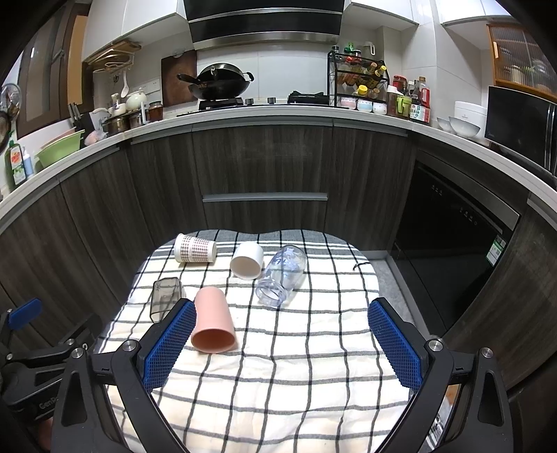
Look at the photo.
Say how much deeper the point at (449, 147) sits than the cloth at pixel (296, 348).
a: 14.7cm
b: 20.6cm
c: 28.8cm
b
Check which of the dishwasher at pixel (452, 244) and the point at (129, 113) is farther from the camera.
a: the point at (129, 113)
b: the dishwasher at pixel (452, 244)
a
Find the depth of the point at (136, 193).
a: 92.9cm
b: 198.3cm
c: 289.7cm
d: 135.7cm
a
Say which is more distant from the camera: the point at (152, 111) or the point at (362, 262).
a: the point at (362, 262)
b: the point at (152, 111)
b
distance camera the point at (259, 94)
a: 114.8cm
b: 71.8cm
a
I'd like the distance from the camera to the point at (153, 170).
a: 86.6cm
b: 56.6cm
a
